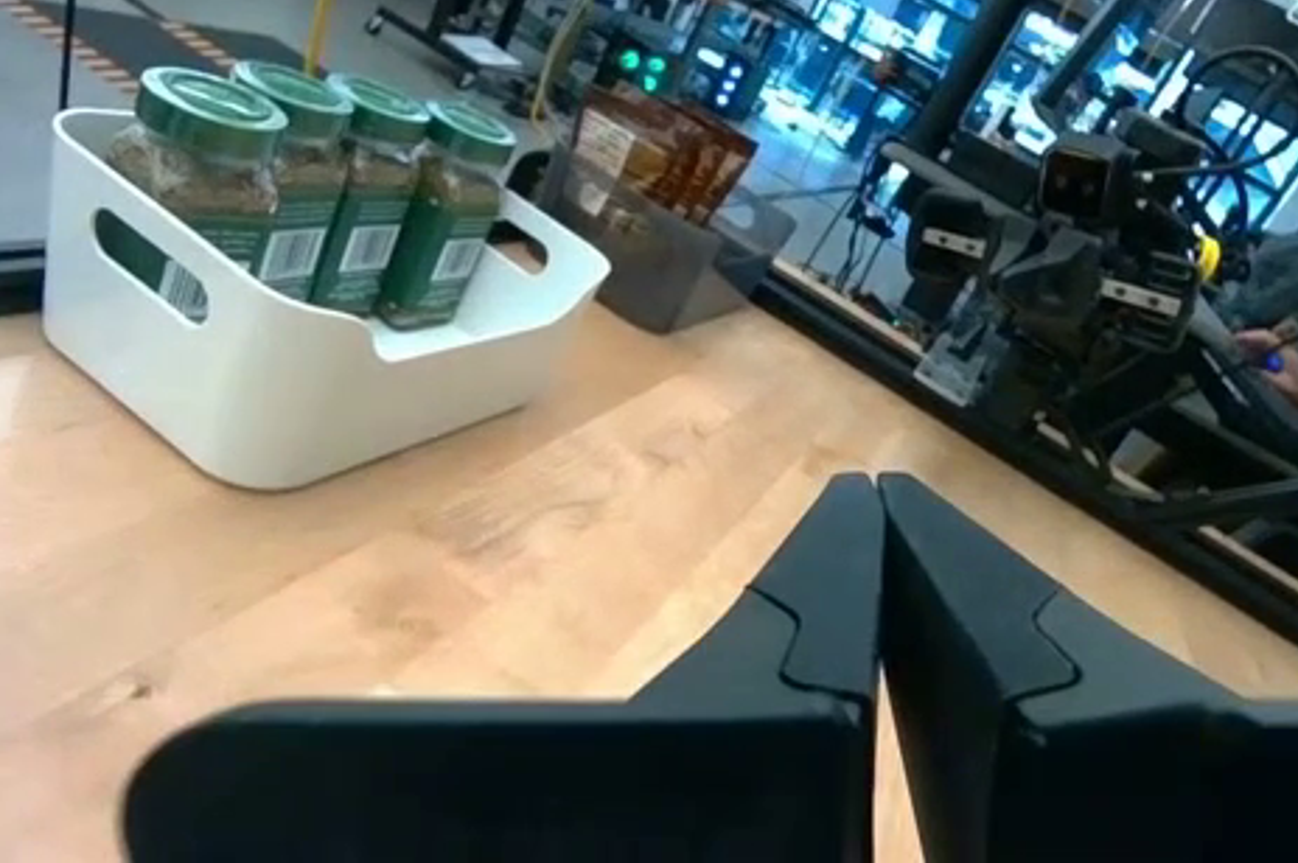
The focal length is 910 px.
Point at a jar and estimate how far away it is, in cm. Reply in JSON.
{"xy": [466, 158], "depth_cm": 42.6}
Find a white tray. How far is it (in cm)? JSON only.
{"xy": [284, 388], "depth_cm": 29.3}
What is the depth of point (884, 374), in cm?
74.8
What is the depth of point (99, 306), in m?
0.311
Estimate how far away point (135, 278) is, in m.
0.304
